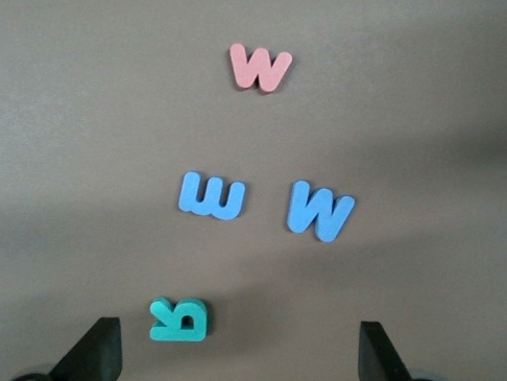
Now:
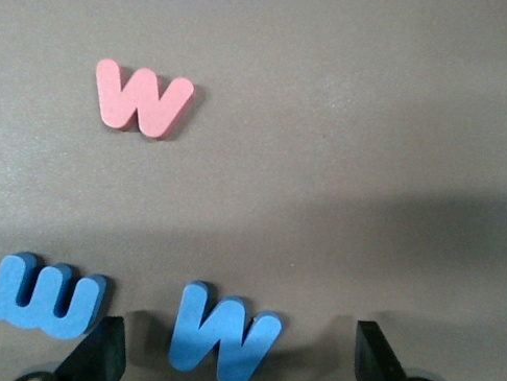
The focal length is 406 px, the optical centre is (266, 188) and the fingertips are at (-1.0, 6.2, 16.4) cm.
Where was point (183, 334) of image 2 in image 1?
[296, 211]
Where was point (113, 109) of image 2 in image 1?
[243, 75]
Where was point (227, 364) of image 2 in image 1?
[324, 226]
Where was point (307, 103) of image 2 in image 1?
[360, 62]
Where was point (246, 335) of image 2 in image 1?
[333, 209]
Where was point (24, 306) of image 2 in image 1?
[201, 202]
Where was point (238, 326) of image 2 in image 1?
[329, 204]
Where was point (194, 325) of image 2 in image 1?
[302, 205]
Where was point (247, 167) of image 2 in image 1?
[326, 106]
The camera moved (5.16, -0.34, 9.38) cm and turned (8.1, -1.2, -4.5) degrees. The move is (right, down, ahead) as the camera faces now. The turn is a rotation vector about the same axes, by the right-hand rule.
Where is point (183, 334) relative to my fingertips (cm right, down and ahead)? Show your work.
In image 1: (296, 211)
Lens distortion: small
With the camera's turn undone = (296, 211) rotated by (-8.1, 1.2, 4.5) degrees = (301, 272)
Disparity in x = 301 − 183 = 118 px
Pixels from centre = 301 − 266 = 35 px
Depth = (focal length × move right − pixels from centre × move ahead) / disparity = (406 × 5.16 − 35 × 9.38) / 118 = (2094.96 − 328.3) / 118 = 1766.66 / 118 = 15.0 cm
Right of the camera = (x − centre x) × depth / focal length = (183 − 266) × 15.0 / 406 = -3.1 cm
Down from the camera = (y − centre y) × depth / focal length = (334 − 188) × 15.0 / 406 = 5.4 cm
From the fingertips = (right, down, depth) − fingertips = (-3.1, 5.4, 15.0) − (-1.0, 6.2, 16.4) = (-2.1, -0.8, -1.4) cm
Between the fingers? maybe
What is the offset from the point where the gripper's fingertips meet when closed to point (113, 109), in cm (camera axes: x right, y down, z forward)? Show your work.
In image 1: (243, 75)
Lens distortion: small
With the camera's turn undone = (243, 75) rotated by (-8.1, 1.2, 4.5) degrees = (259, 134)
Disparity in x = 259 − 113 = 146 px
Pixels from centre = 259 − 266 = -7 px
Depth = (focal length × move right − pixels from centre × move ahead) / disparity = (406 × 5.16 − (-7) × 9.38) / 146 = (2094.96 − (-65.66)) / 146 = 2160.62 / 146 = 14.8 cm
Right of the camera = (x − centre x) × depth / focal length = (113 − 266) × 14.8 / 406 = -5.6 cm
Down from the camera = (y − centre y) × depth / focal length = (109 − 188) × 14.8 / 406 = -2.9 cm
From the fingertips = (right, down, depth) − fingertips = (-5.6, -2.9, 14.8) − (-1.0, 6.2, 16.4) = (-4.6, -9.1, -1.6) cm
Between the fingers? no
